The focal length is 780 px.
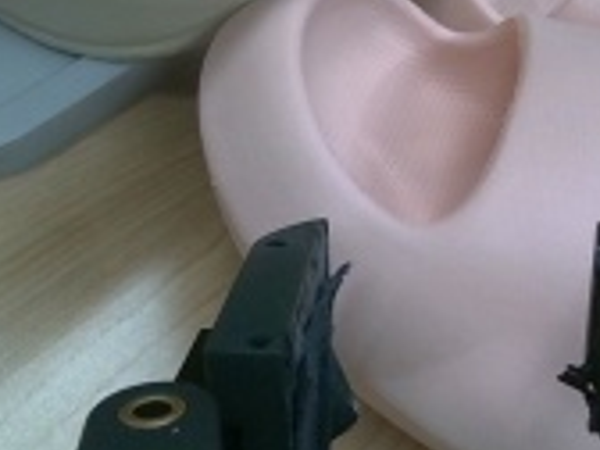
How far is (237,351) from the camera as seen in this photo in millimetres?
74

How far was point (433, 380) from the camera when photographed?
133mm

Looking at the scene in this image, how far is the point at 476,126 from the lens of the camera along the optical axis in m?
0.151

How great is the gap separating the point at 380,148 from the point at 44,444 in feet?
0.296

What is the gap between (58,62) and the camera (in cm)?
19.1

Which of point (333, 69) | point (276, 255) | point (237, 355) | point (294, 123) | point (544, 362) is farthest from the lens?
point (333, 69)

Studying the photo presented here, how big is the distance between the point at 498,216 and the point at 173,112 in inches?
4.29

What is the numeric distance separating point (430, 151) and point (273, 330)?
8.1cm

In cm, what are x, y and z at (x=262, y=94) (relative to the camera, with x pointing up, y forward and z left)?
(2.5, 15.4, 0.7)

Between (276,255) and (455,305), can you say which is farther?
(455,305)

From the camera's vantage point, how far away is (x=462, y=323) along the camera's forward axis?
0.122 metres

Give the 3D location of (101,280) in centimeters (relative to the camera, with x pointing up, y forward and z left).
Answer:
(-1.3, 17.9, 4.4)

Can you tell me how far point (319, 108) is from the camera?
0.541ft

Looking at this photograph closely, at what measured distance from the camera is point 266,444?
0.076 m

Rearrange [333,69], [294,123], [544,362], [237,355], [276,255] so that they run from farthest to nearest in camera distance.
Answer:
[333,69], [294,123], [544,362], [276,255], [237,355]

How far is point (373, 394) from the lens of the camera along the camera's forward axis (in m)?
0.153

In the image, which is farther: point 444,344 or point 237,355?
point 444,344

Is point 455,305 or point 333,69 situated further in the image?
point 333,69

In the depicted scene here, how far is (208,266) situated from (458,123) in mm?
69

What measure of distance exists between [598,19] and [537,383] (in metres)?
0.112

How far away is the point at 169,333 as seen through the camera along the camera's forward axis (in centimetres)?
17.6

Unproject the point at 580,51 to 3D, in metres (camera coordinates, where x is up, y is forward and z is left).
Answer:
(0.036, 0.158, -0.059)
